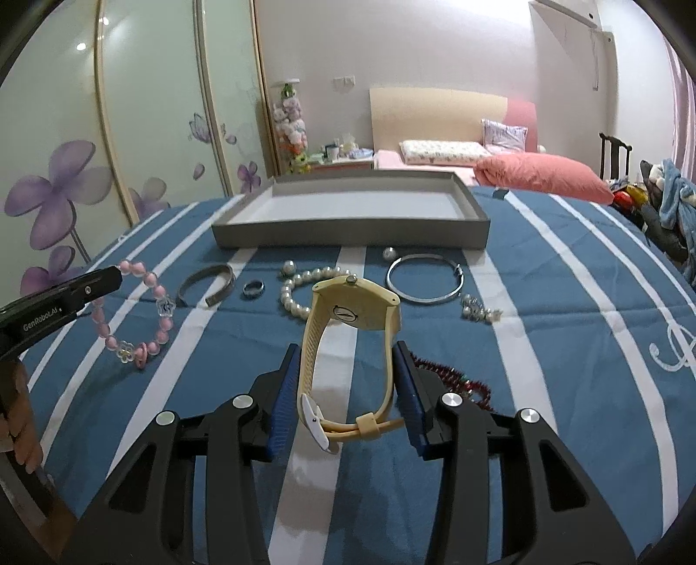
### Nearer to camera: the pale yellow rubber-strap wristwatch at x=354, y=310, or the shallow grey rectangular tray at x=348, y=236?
The pale yellow rubber-strap wristwatch

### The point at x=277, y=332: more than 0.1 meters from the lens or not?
Yep

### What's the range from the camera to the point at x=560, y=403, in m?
~0.117 meters

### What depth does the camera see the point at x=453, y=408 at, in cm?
~7.0 centimeters

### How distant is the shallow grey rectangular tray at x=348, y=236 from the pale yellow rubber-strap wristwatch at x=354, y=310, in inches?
~6.2 inches

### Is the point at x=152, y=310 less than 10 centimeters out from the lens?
Nope

